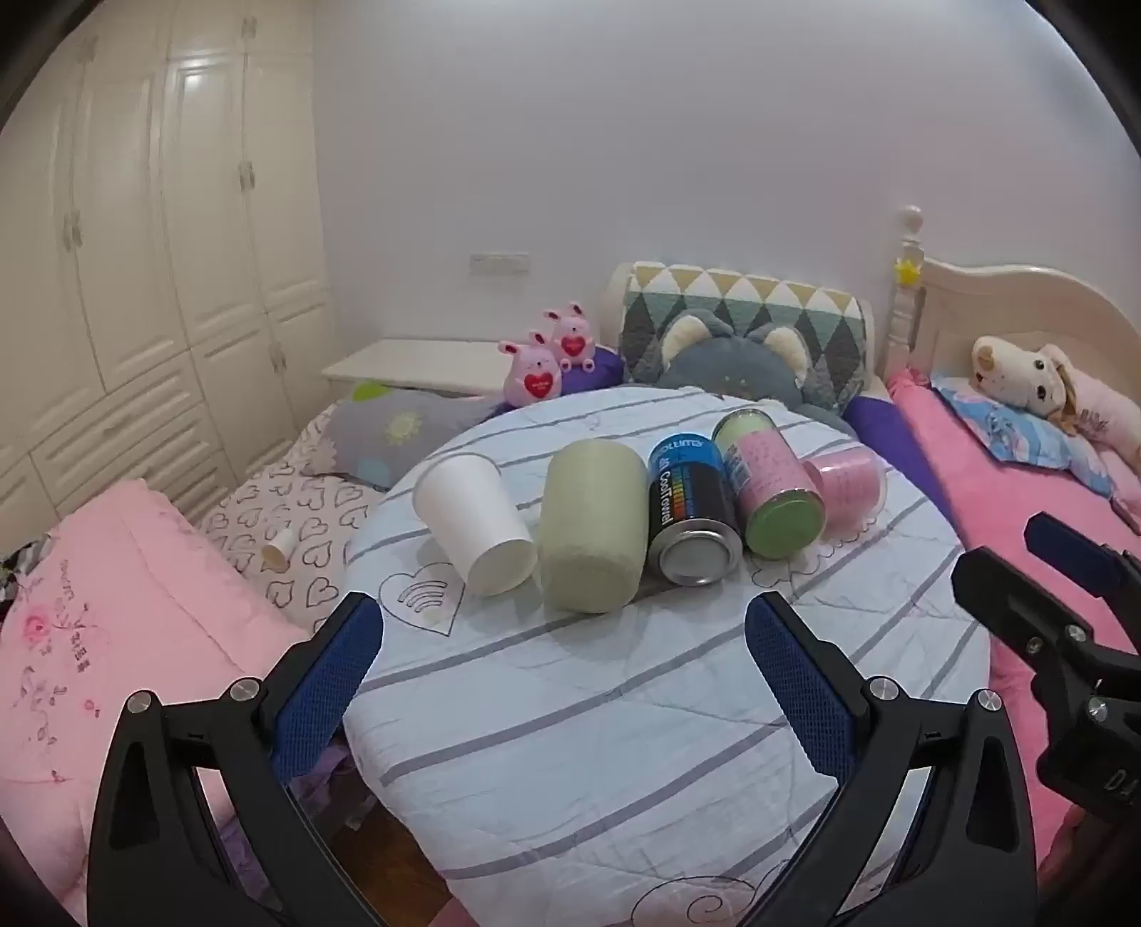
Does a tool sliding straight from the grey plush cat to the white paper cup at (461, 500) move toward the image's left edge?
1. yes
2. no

1

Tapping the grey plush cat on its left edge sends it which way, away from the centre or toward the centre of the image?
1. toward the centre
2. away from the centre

2

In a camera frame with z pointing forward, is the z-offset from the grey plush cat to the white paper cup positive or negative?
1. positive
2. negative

2

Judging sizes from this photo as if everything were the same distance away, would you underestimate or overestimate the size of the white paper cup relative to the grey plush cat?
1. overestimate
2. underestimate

1

